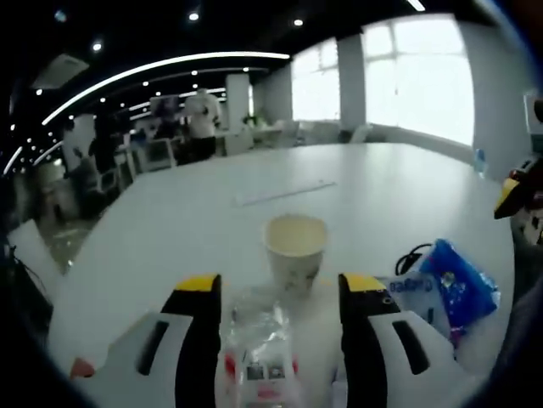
What's the camera depth reading for the spot at pixel (x=189, y=74)? Round it. Don't use digits.
=> three hundred sixty-eight centimetres
What's the z-distance of the white table at pixel (x=373, y=195) from the camera? Round it. Don't use digits.
=> forty-three centimetres
Is the spot at pixel (x=340, y=264) further back in the scene than the spot at pixel (x=275, y=114)? Write 1 for yes and 0 for no.
=> 0
Tell me the distance between the camera and the spot at pixel (x=310, y=186). Round it. Don't use digits.
=> forty-nine centimetres
What is the depth value of the spot at pixel (x=298, y=88)? Round it. Don't use digits.
=> three hundred eighty-seven centimetres
